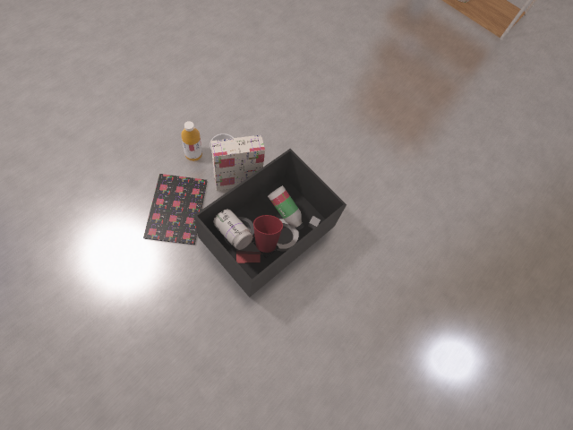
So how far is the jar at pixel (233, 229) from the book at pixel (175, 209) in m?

0.27

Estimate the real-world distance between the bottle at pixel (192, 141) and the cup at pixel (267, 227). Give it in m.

0.38

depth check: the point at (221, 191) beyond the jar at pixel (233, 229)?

yes

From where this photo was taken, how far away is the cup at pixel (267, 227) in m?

1.25

